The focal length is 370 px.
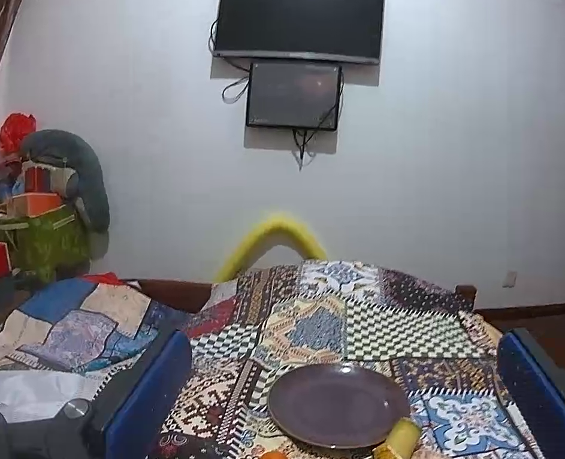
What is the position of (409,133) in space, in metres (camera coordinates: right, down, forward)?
(0.575, -0.447, 1.584)

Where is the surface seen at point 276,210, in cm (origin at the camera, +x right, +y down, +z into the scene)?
(-2.8, -9.0, 170.9)

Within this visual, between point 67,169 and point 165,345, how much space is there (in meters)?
1.76

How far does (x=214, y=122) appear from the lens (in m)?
1.62

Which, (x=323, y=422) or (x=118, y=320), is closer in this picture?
(x=323, y=422)

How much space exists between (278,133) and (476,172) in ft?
3.18

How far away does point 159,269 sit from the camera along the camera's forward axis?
1.81 meters

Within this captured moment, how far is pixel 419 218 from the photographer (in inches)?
66.34

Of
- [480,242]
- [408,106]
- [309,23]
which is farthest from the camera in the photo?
[480,242]

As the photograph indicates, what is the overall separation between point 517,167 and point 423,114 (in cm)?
58.9

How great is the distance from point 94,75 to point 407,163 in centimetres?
162.6

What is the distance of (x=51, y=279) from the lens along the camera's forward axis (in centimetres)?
137.3

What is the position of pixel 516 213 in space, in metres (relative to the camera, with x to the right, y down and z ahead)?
(1.218, -0.083, 1.649)

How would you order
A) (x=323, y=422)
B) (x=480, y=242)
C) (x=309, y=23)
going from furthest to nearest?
1. (x=480, y=242)
2. (x=309, y=23)
3. (x=323, y=422)

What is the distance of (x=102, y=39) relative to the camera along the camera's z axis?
5.059 ft

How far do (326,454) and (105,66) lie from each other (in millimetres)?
1868

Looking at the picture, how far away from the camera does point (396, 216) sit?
5.541 feet

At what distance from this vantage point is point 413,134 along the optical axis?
1.58 metres

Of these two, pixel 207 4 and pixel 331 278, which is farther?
pixel 207 4

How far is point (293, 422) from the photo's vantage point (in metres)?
0.43

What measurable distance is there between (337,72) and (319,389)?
133.2 centimetres

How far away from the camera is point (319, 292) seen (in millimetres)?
812

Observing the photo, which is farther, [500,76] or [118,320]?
[500,76]
